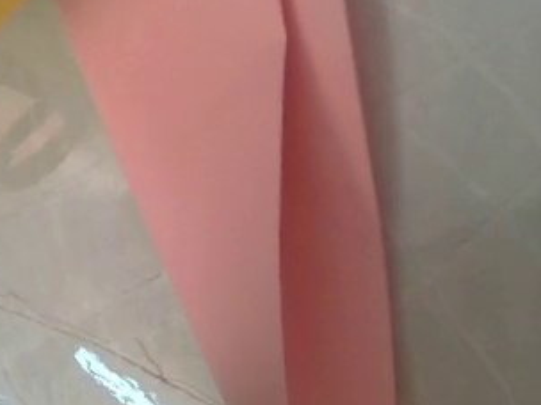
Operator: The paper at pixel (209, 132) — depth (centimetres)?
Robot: 9.3 centimetres
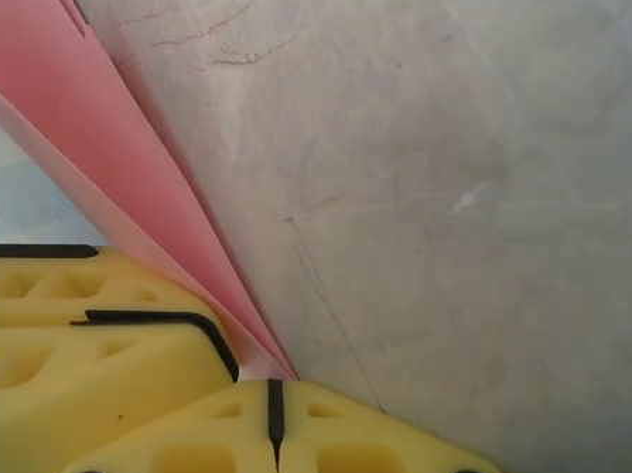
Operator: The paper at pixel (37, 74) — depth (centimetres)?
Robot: 12.2 centimetres
